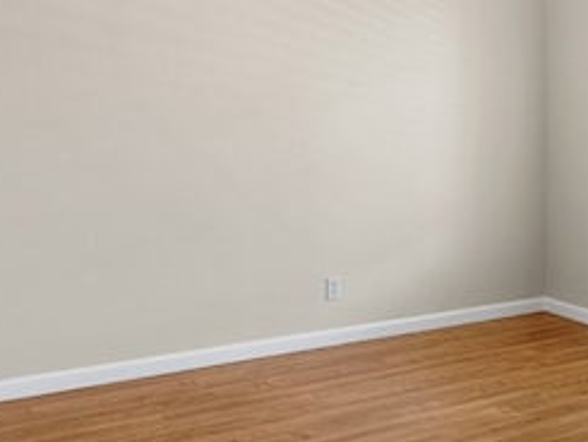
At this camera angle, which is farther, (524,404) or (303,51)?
(303,51)

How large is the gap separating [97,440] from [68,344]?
0.77 meters

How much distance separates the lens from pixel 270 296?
462 cm

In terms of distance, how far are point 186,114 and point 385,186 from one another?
4.20 ft

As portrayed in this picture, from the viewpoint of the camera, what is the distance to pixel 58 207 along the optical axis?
4.11m

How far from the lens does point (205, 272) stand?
4.45 metres

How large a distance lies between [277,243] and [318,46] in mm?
1121

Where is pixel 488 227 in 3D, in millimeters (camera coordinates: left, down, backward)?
(-1261, 38, -5203)

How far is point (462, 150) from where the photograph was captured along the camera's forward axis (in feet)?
16.6

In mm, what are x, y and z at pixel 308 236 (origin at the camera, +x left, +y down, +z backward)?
(-95, 79, -4676)

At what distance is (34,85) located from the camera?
13.1 feet

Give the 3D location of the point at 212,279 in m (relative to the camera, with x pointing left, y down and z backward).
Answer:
(0.41, 0.30, -4.47)

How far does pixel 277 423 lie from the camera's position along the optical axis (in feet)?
12.0

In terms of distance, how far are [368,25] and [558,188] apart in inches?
67.0

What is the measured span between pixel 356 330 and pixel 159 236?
4.29 ft

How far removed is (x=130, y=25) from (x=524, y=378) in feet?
8.66

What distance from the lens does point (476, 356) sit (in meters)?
4.50

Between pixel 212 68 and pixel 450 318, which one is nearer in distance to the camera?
pixel 212 68

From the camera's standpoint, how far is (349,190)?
4.76 m

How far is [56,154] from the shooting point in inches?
160
